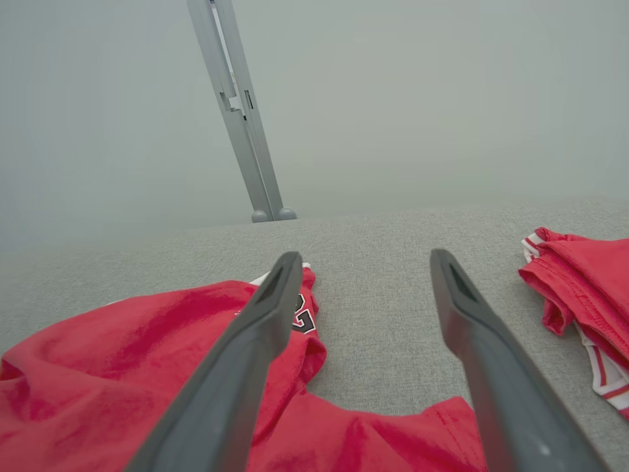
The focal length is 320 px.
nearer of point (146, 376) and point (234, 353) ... Point (234, 353)
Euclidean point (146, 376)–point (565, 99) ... 77 centimeters
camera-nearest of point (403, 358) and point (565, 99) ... Point (403, 358)
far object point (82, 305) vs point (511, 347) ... Point (82, 305)
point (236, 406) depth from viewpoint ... 7 centimeters
